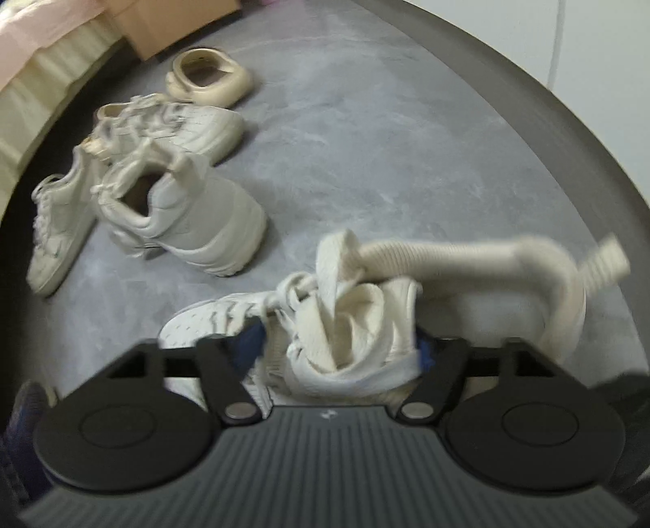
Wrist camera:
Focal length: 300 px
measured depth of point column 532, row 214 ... 263 millimeters
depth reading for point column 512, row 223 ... 267 millimeters
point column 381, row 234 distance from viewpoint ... 300 millimeters
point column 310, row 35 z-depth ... 623 millimeters
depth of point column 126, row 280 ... 364 millimeters
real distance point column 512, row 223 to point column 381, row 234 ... 140 millimeters
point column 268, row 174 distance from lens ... 387 millimeters
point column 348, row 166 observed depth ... 358 millimeters
